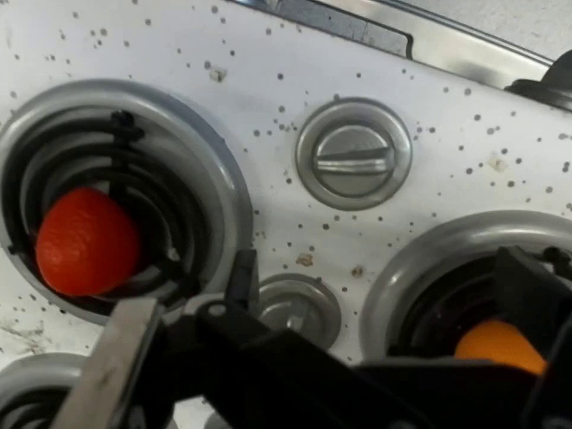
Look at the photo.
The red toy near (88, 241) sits 8 in from the camera.
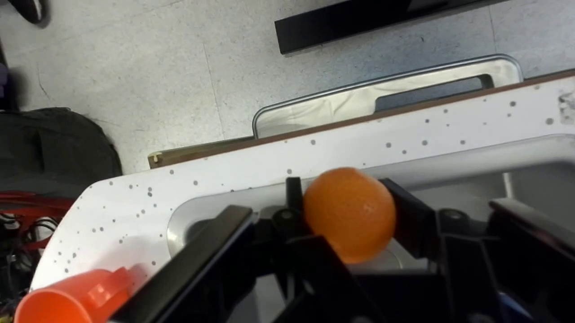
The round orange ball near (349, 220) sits 5 in from the camera.
